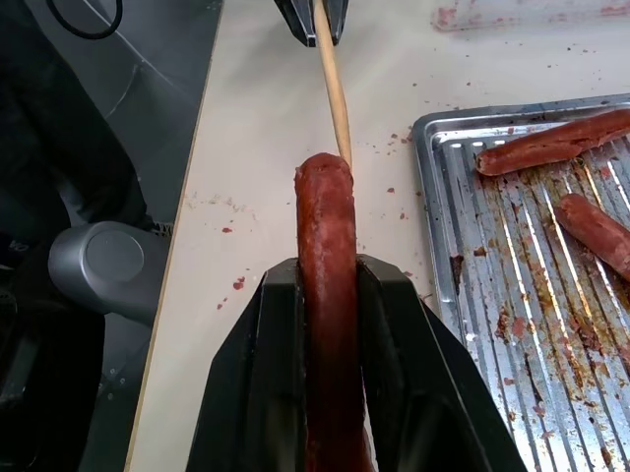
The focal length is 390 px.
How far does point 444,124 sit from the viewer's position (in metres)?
0.238

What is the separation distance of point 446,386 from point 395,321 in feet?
0.043

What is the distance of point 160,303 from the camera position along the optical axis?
0.209m

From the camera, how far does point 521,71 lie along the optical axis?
268 millimetres

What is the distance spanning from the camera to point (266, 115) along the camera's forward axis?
281mm

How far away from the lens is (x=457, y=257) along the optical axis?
0.202 m

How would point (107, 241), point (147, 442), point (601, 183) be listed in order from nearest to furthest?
1. point (147, 442)
2. point (601, 183)
3. point (107, 241)

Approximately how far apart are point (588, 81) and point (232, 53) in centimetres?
26.1

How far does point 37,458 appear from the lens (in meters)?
0.274

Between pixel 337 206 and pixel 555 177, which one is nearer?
pixel 337 206

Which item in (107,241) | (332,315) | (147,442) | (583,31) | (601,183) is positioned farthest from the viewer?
(107,241)

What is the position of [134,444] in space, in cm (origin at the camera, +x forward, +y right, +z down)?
(17.3, -7.8, 9.4)

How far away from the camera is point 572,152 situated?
8.46 inches

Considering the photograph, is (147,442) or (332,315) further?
(147,442)

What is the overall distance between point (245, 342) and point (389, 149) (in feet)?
0.670

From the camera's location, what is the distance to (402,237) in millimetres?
218

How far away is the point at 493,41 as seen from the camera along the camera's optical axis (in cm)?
28.7

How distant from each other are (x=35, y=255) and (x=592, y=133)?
0.436m

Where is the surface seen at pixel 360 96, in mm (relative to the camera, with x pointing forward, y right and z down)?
(273, 36, -97)

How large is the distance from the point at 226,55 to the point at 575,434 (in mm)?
334

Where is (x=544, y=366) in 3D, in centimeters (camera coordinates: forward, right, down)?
(17.3, 10.6, 5.9)

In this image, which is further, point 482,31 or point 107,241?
point 107,241

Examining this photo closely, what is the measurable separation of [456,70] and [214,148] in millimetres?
181
